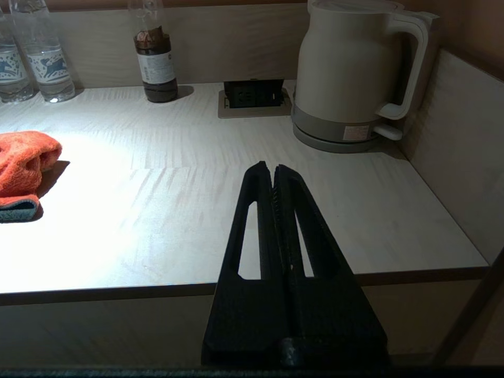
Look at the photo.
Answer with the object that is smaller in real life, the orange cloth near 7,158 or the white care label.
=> the white care label
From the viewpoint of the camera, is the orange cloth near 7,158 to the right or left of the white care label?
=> left
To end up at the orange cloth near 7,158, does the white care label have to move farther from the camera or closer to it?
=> closer
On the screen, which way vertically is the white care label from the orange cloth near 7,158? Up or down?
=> up
